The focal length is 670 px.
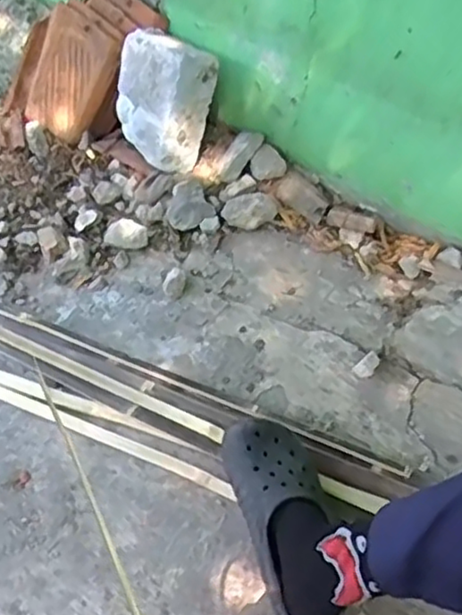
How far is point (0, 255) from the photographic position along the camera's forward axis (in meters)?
1.322

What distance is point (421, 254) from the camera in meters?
1.287

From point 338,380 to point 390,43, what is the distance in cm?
55.0

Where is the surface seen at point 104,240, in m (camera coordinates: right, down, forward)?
(-0.250, -0.132, 1.318)

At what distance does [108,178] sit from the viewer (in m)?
1.430

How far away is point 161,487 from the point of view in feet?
3.226

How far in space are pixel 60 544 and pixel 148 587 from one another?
147 millimetres

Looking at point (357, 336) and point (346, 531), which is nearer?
point (346, 531)

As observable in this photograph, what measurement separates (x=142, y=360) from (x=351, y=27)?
0.654 metres

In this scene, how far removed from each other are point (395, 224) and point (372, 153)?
0.152 metres

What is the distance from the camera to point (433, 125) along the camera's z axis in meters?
1.161

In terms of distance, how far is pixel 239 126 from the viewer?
4.831 ft

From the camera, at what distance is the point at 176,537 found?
0.928 m

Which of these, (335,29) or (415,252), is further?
(415,252)

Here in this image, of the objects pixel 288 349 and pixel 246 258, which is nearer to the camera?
pixel 288 349

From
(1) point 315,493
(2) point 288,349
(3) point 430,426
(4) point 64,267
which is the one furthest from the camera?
(4) point 64,267

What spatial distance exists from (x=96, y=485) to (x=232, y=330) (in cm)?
36.6

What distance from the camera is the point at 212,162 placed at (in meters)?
1.453

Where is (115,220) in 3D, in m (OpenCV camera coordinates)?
(-0.236, -0.178, 1.367)

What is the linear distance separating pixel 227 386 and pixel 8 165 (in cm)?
76.9

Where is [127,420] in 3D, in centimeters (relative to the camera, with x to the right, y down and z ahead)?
(-16.4, 18.0, 104.7)

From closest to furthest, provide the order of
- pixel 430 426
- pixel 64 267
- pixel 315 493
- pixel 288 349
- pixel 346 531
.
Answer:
pixel 346 531
pixel 315 493
pixel 430 426
pixel 288 349
pixel 64 267

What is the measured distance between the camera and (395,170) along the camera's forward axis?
1256mm
